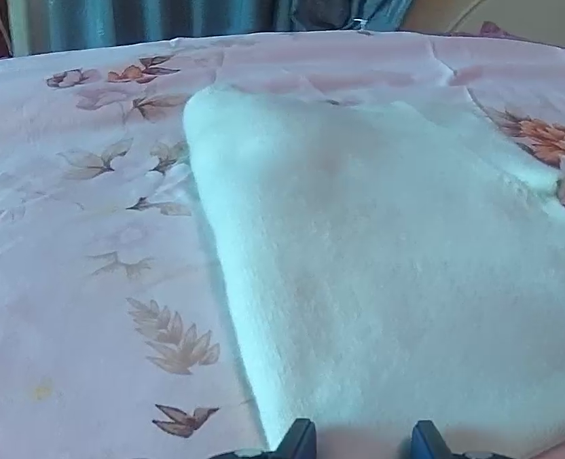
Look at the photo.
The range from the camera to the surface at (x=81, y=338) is 20.3 cm.
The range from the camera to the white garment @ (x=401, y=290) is 19.0 cm.
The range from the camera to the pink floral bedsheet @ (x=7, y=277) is 23.4 cm.
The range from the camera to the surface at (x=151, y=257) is 24.8 cm.
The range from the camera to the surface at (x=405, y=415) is 14.7 cm.
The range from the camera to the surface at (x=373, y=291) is 19.1 cm.
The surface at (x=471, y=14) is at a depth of 162.7 cm.
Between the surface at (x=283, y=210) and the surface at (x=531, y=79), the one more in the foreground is the surface at (x=283, y=210).
